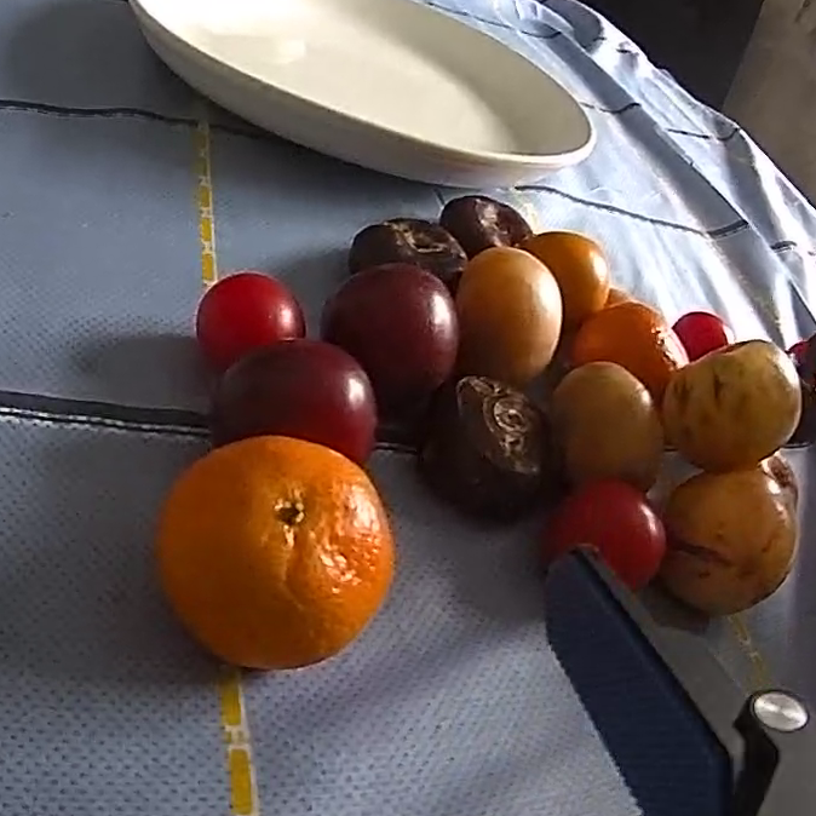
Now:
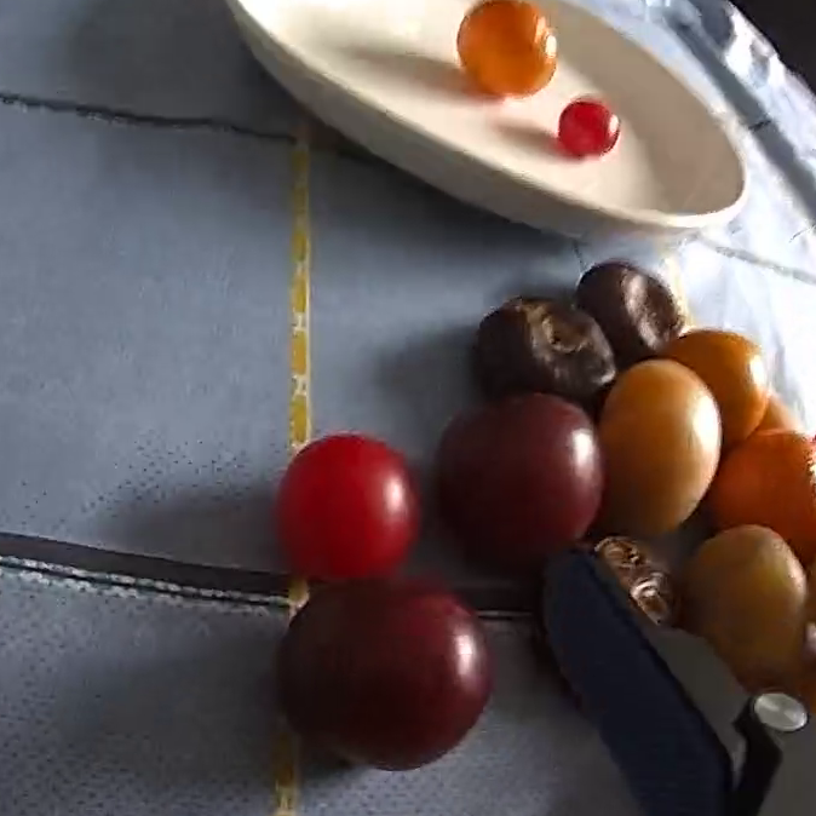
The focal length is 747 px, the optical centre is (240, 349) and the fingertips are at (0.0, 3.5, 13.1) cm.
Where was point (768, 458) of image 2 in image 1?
[615, 322]
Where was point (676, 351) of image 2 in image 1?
[521, 246]
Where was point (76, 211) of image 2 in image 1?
[22, 176]
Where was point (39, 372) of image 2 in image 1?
[2, 283]
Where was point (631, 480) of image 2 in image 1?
[484, 329]
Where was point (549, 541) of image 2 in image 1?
[419, 378]
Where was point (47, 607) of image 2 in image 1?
[20, 439]
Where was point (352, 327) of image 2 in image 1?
[251, 253]
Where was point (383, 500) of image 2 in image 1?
[276, 318]
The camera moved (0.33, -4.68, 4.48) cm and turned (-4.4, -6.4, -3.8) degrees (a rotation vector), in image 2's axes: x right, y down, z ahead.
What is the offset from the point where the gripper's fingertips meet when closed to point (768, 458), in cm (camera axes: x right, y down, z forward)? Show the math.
Same point in image 1: (615, 322)
Lens distortion: too large to triangulate
Estimated depth: about 16.6 cm
Right of the camera: about 14.5 cm
Down from the camera: about 3.0 cm
From the fingertips = (right, down, depth) - fingertips = (14.5, 3.0, 16.6) - (0.0, 3.5, 13.1) = (14.5, -0.5, 3.5) cm
Would the fingertips close on that exact spot? no
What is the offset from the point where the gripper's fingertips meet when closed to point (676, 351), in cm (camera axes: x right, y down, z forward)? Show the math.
Same point in image 1: (521, 246)
Lens distortion: large, but it mostly cancels out here
With the camera's turn undone = (521, 246) rotated by (4.4, 6.4, 3.8) degrees = (634, 203)
Parallax in y = 203 - 351 = -148 px
Pixels from centre = 203 - 349 = -146 px
Depth = (focal length * move down - pixels from centre * move ahead) / parallax = (747 * (-4.68) - (-146) * 4.48) / (-148) = (-3495.96 - (-654.08)) / (-148) = -2841.88 / (-148) = 19.2 cm
Right of the camera: about 12.8 cm
Down from the camera: about 0.1 cm
From the fingertips = (right, down, depth) - fingertips = (12.8, 0.1, 19.2) - (0.0, 3.5, 13.1) = (12.8, -3.4, 6.1) cm
Would the fingertips close on that exact spot? no
